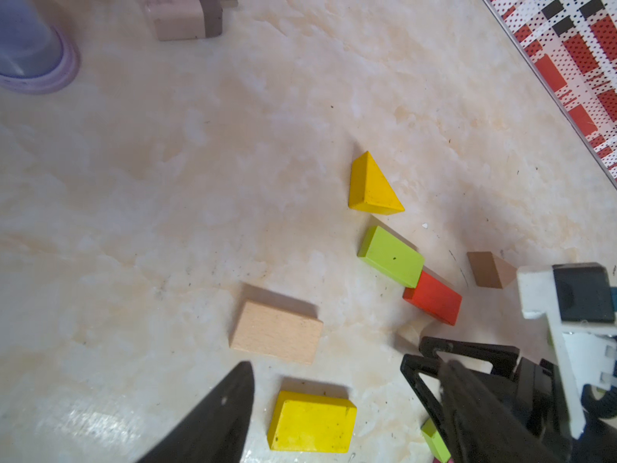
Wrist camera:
side-to-side offset of the yellow brick at (x=313, y=421) from fingertips
Give it in cm. -> 2.4 centimetres left
What's the range from the camera to the yellow brick at (x=313, y=421) (cm)? -> approximately 18.6 centimetres
